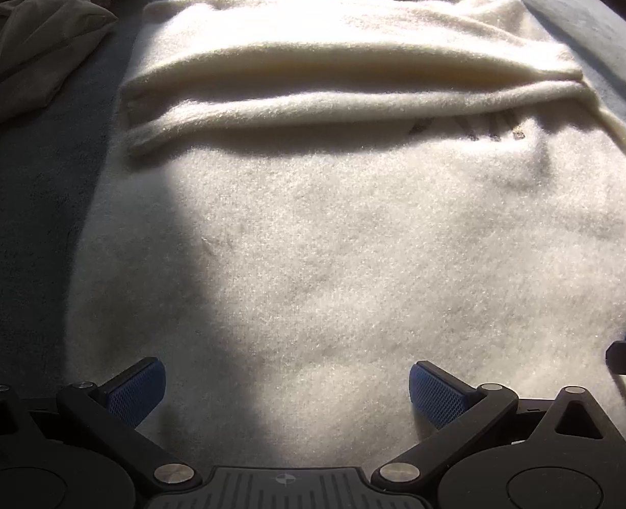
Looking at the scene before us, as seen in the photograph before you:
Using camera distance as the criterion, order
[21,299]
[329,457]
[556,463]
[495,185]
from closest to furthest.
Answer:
[556,463] < [329,457] < [21,299] < [495,185]

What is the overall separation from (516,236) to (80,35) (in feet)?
1.418

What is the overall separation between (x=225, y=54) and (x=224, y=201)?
11.3 centimetres

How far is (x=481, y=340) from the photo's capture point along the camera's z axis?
17.1 centimetres

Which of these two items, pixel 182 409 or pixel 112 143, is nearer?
pixel 182 409

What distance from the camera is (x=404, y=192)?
0.688 feet

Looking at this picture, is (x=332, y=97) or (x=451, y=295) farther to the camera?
(x=332, y=97)

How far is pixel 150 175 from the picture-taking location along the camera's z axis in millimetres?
212

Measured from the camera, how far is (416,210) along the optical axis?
203mm

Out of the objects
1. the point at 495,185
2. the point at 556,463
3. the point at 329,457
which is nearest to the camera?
the point at 556,463

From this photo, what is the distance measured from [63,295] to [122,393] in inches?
4.37

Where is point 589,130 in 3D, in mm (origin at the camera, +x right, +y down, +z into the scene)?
(245, -112, 259)

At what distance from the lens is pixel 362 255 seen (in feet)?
0.621

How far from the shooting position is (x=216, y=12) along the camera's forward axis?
0.968 ft

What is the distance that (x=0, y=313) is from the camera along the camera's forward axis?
167mm

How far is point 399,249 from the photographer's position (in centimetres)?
19.1

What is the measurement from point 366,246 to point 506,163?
121 mm

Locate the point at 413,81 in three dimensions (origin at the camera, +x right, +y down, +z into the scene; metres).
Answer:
(0.072, -0.122, 0.243)

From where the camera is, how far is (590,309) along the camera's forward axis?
0.182 meters

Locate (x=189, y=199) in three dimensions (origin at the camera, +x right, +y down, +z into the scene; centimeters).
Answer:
(-6.7, -3.1, 20.0)

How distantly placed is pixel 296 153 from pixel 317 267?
0.075 m

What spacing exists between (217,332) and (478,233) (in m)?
0.147

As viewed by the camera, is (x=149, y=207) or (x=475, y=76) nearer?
(x=149, y=207)
